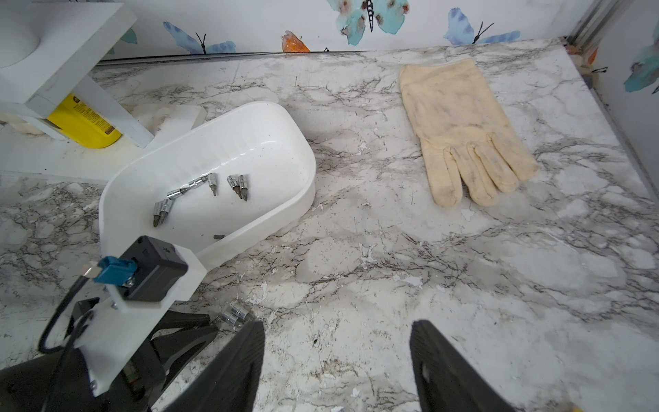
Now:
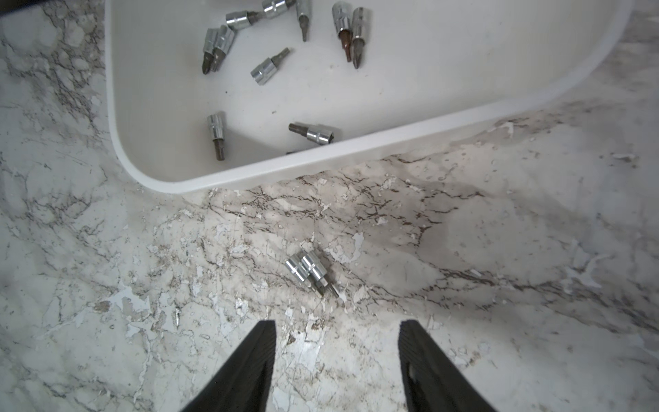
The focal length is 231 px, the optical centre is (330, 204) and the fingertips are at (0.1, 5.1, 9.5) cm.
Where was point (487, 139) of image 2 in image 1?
[313, 214]
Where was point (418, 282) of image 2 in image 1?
[300, 295]
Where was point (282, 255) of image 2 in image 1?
[220, 316]
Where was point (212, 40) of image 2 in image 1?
[158, 207]
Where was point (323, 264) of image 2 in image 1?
[246, 309]
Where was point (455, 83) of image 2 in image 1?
[289, 189]
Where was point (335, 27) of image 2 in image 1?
[230, 186]
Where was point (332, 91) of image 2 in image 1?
[234, 214]
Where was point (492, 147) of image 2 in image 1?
[316, 216]
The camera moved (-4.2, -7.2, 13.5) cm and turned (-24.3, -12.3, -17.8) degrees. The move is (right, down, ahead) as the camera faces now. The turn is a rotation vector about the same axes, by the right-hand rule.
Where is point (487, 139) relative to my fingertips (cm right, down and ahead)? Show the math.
In image 1: (313, 214)
Lens distortion: small
Without the rotation = (313, 214) rotated by (24.3, 12.3, 17.8) degrees = (377, 114)
Parallax in x = 377 - 487 = -110 px
Pixels from centre = 377 - 330 = 47 px
Depth = (focal length * move right - pixels from centre * move ahead) / parallax = (231 * (-4.2) - 47 * 13.5) / (-110) = (-970.2 - 634.5) / (-110) = -1604.7 / (-110) = 14.6 cm
Right of the camera: about 9.9 cm
Down from the camera: about -3.8 cm
Offset = (right, down, depth) - fingertips = (9.9, -3.8, 14.6) - (0.1, 5.1, 9.5) = (9.8, -8.9, 5.1) cm
Between the fingers? no
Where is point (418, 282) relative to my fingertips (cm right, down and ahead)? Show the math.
In image 1: (300, 295)
Lens distortion: small
Without the rotation = (300, 295) rotated by (24.3, 12.3, 17.8) degrees = (340, 189)
Parallax in y = 189 - 282 = -93 px
Pixels from centre = 189 - 204 = -15 px
Depth = (focal length * move down - pixels from centre * move ahead) / parallax = (231 * (-7.2) - (-15) * 13.5) / (-93) = (-1663.2 - (-202.5)) / (-93) = -1460.7 / (-93) = 15.7 cm
Right of the camera: about 5.9 cm
Down from the camera: about 5.0 cm
Offset = (right, down, depth) - fingertips = (5.9, 5.0, 15.7) - (0.1, 5.1, 9.5) = (5.8, -0.1, 6.2) cm
Between the fingers? no
